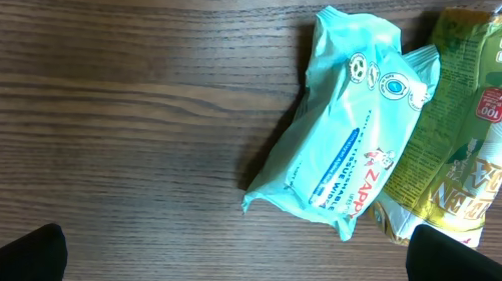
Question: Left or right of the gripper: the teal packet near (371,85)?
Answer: Right.

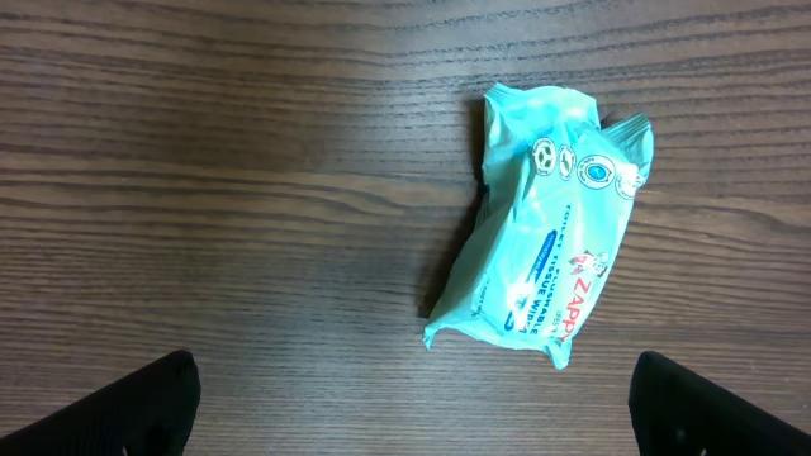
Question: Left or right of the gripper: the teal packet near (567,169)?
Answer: Right.

